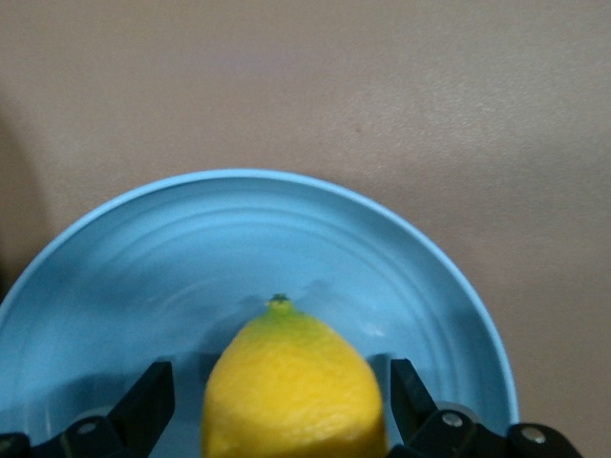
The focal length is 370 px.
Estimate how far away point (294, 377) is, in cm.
10.6
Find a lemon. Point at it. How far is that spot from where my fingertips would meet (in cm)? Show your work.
Where the fingertips would meet: at (283, 365), depth: about 16.4 cm
Lemon: at (294, 389), depth: about 10.4 cm
Forward = object depth - fingertip depth = 10.4 - 16.4 = -6.0 cm
Right of the fingertips: about 0.7 cm
Down from the fingertips: about -1.5 cm
Straight-line distance = sqrt(forward^2 + right^2 + down^2) = sqrt((-6.0)^2 + 0.7^2 + (-1.5)^2) = 6.2 cm
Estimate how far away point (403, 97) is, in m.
0.149
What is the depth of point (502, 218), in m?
0.153
